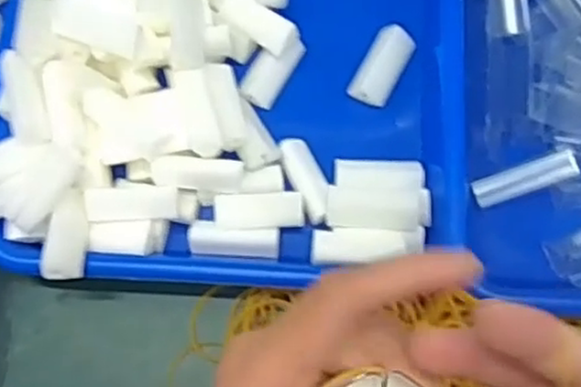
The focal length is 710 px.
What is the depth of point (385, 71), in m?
0.394
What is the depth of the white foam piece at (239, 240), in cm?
36.7
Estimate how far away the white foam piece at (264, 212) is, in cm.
36.5
